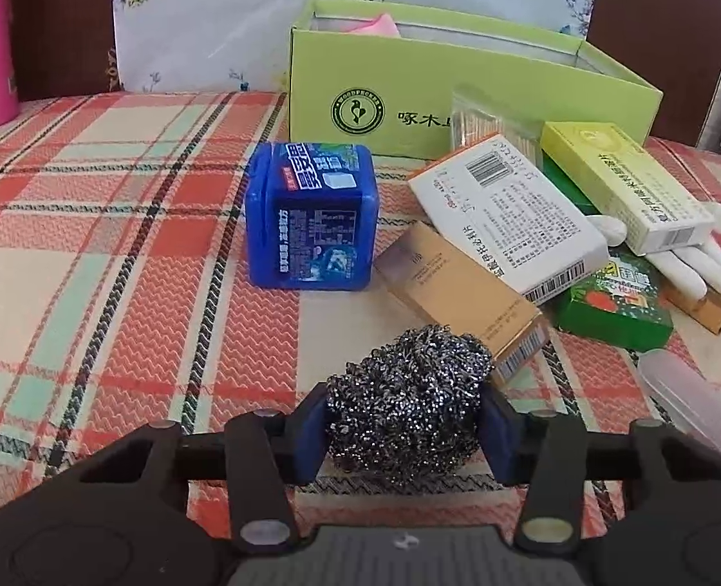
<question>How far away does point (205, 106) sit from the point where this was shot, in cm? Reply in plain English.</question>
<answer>The distance between the lens and point (205, 106) is 38.2 centimeters.</answer>
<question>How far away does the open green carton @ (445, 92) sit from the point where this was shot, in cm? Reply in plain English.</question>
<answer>The distance between the lens and the open green carton @ (445, 92) is 29.6 centimeters.</answer>
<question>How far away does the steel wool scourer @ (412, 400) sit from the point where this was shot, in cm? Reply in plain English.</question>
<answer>The distance between the lens and the steel wool scourer @ (412, 400) is 13.0 centimeters.</answer>
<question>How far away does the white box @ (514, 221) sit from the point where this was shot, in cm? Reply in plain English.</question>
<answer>The distance between the lens and the white box @ (514, 221) is 21.7 centimeters.</answer>
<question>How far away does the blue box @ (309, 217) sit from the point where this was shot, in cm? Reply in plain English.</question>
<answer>The distance between the lens and the blue box @ (309, 217) is 19.8 centimeters.</answer>
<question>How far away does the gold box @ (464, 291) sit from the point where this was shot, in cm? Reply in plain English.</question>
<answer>The distance between the lens and the gold box @ (464, 291) is 19.4 centimeters.</answer>
